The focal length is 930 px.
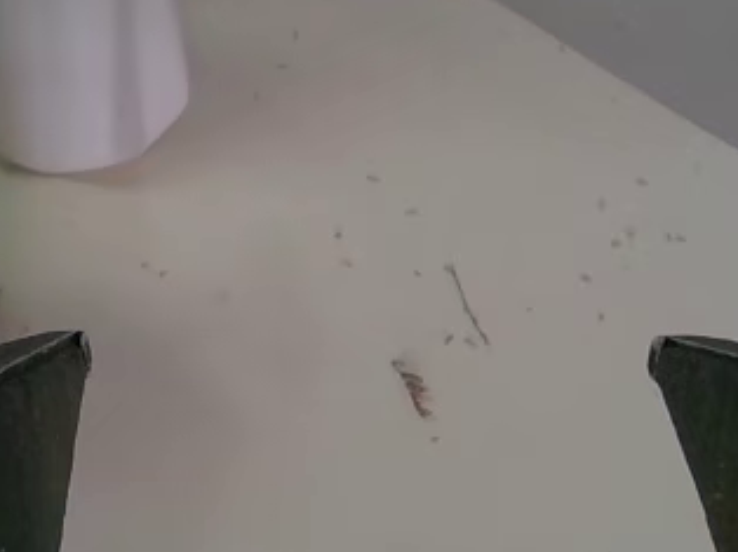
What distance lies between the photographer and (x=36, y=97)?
27.7 centimetres

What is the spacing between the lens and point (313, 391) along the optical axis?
0.274 metres

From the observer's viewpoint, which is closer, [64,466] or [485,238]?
[64,466]

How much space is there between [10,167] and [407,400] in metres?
0.151

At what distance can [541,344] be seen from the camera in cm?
30.4

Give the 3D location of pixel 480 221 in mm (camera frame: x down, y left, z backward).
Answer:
(-19, -39, -332)

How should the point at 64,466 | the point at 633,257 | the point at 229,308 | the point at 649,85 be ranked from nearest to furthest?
1. the point at 64,466
2. the point at 229,308
3. the point at 633,257
4. the point at 649,85

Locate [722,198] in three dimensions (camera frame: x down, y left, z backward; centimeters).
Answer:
(-3.0, -13.6, -36.7)

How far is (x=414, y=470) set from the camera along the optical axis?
0.868ft

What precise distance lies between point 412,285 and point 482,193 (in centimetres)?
5.4

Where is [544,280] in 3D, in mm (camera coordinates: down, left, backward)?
(1, -59, -321)

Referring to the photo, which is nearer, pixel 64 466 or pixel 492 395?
pixel 64 466

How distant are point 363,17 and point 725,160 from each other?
6.21 inches

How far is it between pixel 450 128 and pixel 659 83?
10.6cm

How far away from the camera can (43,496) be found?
0.086 m

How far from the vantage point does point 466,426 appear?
0.911ft

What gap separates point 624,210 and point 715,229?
0.117 ft

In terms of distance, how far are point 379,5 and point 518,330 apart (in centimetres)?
16.8

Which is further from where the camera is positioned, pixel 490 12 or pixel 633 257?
pixel 490 12

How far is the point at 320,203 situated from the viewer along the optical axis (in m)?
0.321

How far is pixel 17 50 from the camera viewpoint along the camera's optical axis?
26.6 centimetres

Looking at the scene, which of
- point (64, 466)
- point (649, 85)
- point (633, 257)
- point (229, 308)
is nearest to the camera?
point (64, 466)

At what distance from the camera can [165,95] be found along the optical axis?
0.299 m
